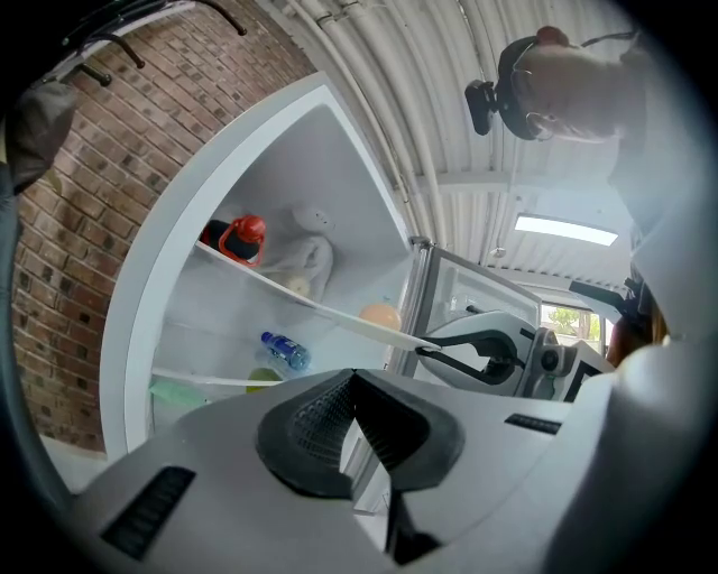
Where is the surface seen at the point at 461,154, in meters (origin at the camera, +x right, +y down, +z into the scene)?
(0.998, -1.264, 1.214)

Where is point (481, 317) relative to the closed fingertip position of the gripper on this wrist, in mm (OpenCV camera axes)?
(111, -23, 29)

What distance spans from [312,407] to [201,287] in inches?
20.80

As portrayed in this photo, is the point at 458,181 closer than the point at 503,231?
Yes

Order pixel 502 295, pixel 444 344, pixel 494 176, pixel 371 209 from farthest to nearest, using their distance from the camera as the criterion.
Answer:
pixel 494 176
pixel 502 295
pixel 371 209
pixel 444 344

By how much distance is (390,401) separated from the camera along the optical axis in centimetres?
7.1

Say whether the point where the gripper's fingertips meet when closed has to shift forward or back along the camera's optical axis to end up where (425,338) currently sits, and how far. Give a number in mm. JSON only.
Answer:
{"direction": "forward", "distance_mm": 38}

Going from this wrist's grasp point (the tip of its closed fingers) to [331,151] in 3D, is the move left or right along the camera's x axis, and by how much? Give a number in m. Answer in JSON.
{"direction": "left", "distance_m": 0.049}

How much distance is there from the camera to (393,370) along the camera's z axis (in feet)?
1.227

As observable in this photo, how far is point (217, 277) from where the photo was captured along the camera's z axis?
42.3 cm

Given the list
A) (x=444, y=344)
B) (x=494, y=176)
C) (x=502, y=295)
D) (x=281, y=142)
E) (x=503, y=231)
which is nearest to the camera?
(x=444, y=344)

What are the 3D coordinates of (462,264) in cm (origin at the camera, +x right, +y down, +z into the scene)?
(30.1, -6.4, 43.3)

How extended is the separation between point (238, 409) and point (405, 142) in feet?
6.074

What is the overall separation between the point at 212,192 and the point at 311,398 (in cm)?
15.2

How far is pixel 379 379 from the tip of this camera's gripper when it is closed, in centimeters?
2.0

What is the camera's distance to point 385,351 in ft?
1.341

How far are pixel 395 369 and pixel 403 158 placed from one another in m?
1.602

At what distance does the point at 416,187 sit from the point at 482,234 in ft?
4.566

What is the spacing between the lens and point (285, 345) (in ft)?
1.580

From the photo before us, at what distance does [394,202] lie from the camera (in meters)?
0.340

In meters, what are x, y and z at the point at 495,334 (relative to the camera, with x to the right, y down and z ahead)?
(0.130, 0.045, 0.130)

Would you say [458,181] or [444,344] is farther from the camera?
[458,181]

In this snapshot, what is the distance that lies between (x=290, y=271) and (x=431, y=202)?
5.666 ft

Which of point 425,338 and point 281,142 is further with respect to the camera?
point 281,142

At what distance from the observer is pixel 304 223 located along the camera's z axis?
44.7 centimetres

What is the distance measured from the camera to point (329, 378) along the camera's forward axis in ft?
0.306

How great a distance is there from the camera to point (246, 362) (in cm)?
50.0
